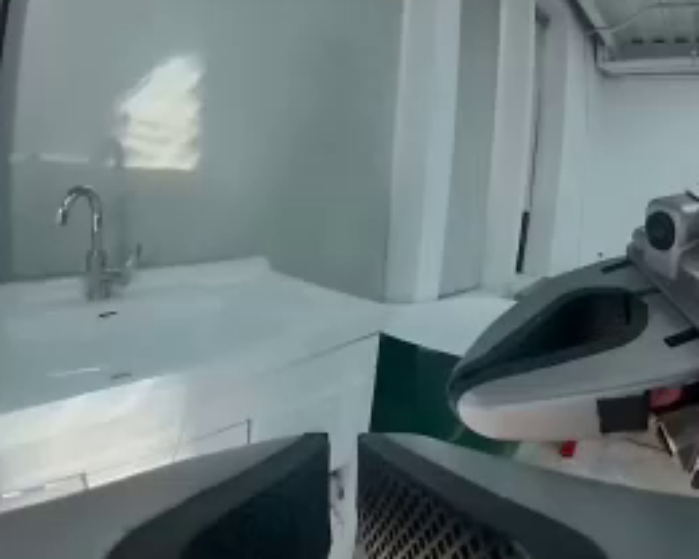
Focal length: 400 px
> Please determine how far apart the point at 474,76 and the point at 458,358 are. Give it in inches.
About 71.8 in.
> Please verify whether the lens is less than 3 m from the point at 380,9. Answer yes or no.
Yes
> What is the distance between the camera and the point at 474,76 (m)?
I'd estimate 2.113 m.
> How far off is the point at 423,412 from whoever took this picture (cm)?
It's about 112.4 cm away.
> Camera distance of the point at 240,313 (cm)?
86.7 cm or so.
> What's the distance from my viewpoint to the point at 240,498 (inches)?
Approximately 3.0 in.
